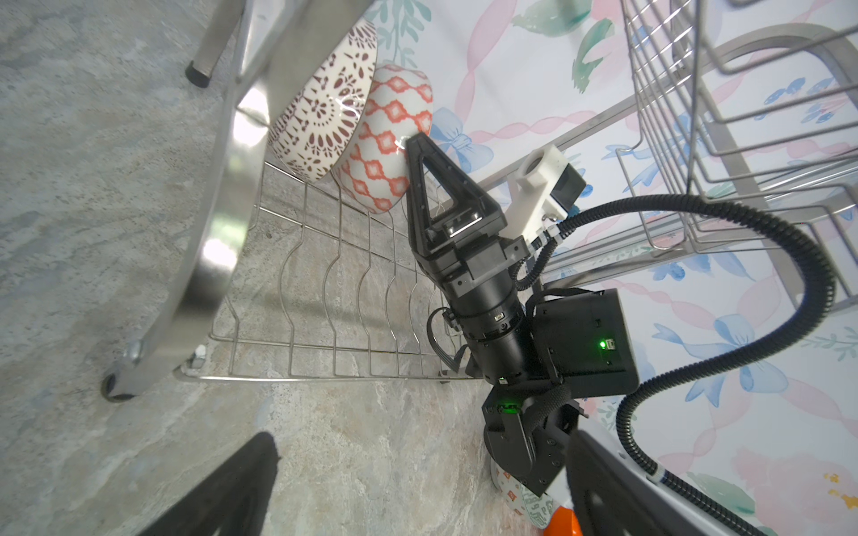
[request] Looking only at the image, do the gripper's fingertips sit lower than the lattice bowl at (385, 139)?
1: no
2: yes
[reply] 2: yes
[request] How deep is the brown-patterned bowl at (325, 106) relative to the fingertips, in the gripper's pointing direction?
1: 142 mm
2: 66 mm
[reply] 1: 142 mm
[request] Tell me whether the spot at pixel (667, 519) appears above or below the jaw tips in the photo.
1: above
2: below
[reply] 2: below
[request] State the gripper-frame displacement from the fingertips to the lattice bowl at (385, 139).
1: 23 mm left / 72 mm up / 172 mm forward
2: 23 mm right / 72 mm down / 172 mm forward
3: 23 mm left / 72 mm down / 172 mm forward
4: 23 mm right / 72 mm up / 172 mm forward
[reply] 1: 23 mm left / 72 mm up / 172 mm forward
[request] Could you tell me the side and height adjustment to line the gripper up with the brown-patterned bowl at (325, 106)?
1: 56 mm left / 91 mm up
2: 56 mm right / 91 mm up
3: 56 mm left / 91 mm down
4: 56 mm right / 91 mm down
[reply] 1: 56 mm left / 91 mm up
